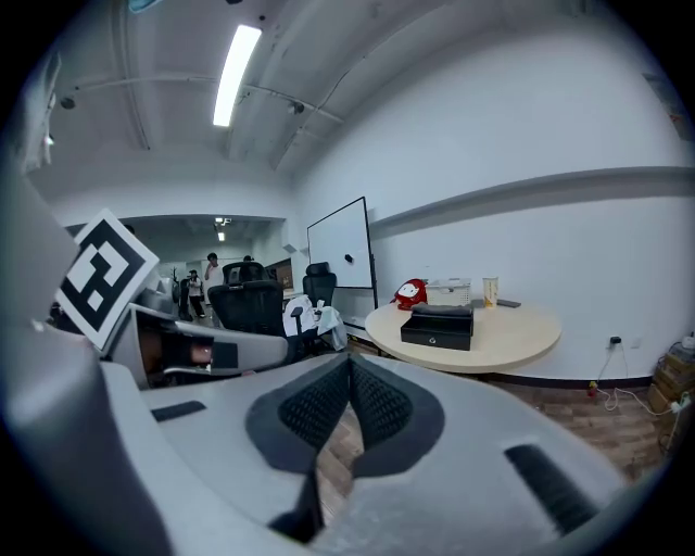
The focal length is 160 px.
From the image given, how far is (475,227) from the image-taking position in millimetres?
1022

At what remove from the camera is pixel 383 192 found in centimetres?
146.8

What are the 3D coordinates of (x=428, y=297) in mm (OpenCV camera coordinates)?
(445, 129, 859)

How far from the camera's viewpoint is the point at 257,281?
89.6cm

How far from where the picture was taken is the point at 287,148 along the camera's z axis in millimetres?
2234

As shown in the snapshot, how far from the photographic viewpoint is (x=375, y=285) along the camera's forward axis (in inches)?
58.84

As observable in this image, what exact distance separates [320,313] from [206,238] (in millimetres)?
5747

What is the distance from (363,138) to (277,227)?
3389mm

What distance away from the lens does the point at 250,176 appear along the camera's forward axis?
2546 mm

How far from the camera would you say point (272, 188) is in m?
2.814

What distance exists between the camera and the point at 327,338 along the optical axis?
1797 millimetres

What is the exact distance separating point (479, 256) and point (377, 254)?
1001 mm

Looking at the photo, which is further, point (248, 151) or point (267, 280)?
point (248, 151)

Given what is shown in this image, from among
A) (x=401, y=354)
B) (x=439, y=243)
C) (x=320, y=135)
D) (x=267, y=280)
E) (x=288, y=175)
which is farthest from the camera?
(x=288, y=175)

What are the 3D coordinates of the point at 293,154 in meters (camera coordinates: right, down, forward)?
(-0.996, -2.157, 2.495)

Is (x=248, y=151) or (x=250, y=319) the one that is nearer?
(x=250, y=319)

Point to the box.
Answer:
(437, 327)

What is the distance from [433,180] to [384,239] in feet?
2.443
